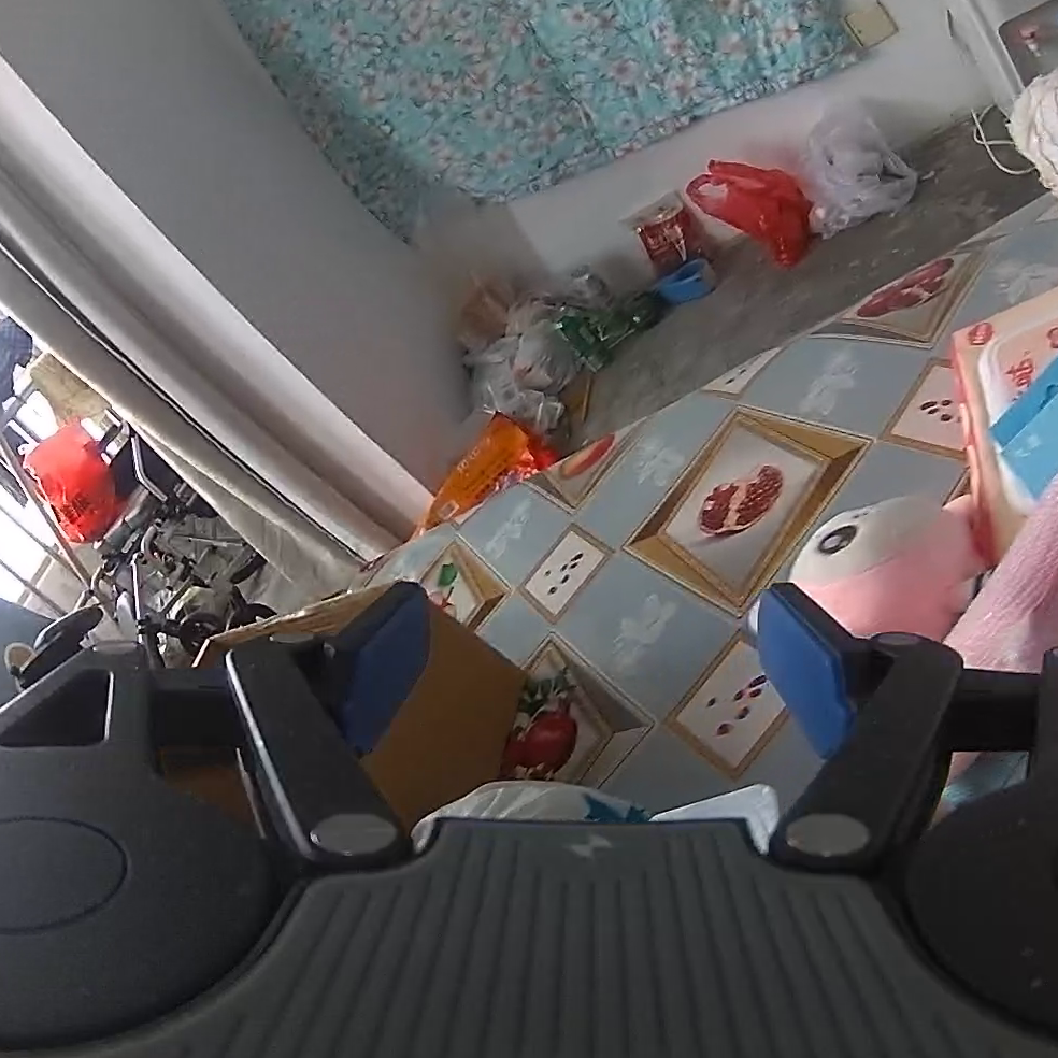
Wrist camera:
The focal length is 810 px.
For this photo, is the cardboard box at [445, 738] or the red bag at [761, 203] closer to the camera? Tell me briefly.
The cardboard box, by the look of it.
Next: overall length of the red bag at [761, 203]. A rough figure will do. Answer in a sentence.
It's about 279 millimeters long.
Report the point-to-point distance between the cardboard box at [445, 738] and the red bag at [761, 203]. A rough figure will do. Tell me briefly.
Looks like 1495 millimeters.
